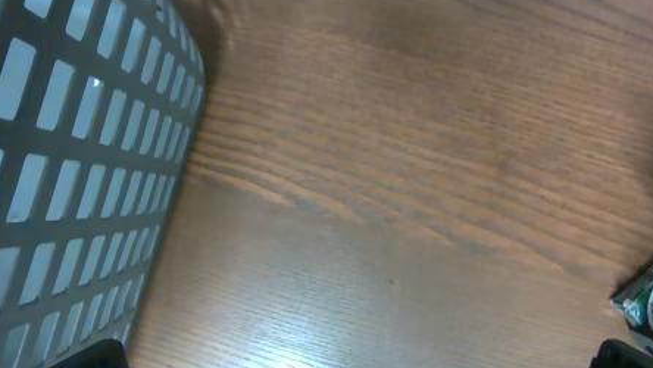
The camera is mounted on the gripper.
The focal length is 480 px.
The surface at column 221, row 343 sits 39.0cm from the camera.
The surface at column 514, row 136 sits 38.2cm from the camera.
Comparing the surface at column 622, row 242 with the surface at column 121, row 271, the object at greater depth is the surface at column 622, row 242.
The camera sees the surface at column 519, row 74 at a depth of 38.5cm.
The surface at column 546, row 305 sits 37.0cm from the camera.
